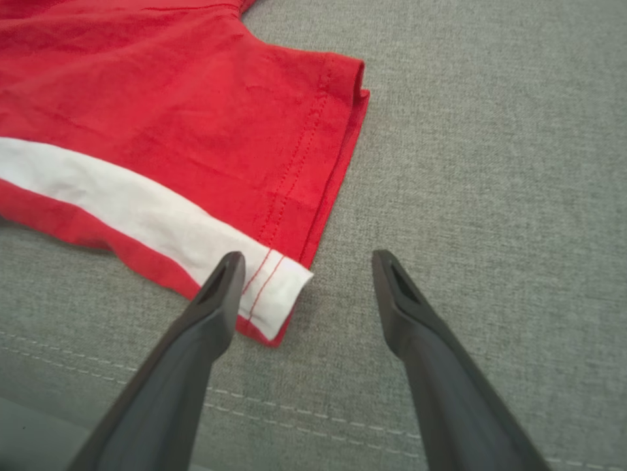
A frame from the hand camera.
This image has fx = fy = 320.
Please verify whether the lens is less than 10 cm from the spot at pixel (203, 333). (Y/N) Y
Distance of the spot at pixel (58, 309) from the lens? 12.5 cm
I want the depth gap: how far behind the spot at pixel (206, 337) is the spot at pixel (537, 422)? 2.4 cm
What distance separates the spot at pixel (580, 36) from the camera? 17.0 cm
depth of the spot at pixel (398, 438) 10.1 cm
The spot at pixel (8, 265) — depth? 13.4 cm
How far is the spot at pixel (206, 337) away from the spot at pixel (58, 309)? 9.4 cm
